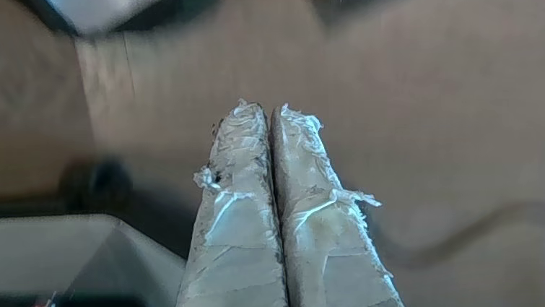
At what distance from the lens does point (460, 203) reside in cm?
69.9

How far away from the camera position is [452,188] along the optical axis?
0.69m

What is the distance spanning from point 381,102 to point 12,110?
564 mm

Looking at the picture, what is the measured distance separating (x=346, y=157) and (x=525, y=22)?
279 mm

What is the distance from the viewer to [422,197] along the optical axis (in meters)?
0.70

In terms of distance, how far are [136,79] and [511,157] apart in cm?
53.5

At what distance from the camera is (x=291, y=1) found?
62.0 centimetres

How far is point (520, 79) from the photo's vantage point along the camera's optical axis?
63.4cm

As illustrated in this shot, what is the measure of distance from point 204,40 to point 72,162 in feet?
0.97

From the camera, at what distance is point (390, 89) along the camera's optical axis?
2.132 feet

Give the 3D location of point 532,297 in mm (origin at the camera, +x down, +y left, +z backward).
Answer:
(217, -388, -748)

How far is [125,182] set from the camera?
0.71 m

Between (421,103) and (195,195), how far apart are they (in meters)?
0.35

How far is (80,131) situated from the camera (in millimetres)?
706

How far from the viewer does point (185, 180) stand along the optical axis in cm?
71.4

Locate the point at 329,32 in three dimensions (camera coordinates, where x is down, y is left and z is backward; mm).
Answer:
(-160, -72, -630)

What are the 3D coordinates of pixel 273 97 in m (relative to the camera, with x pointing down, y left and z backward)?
(-0.079, 0.003, -0.661)

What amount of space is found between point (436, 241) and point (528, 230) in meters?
0.12
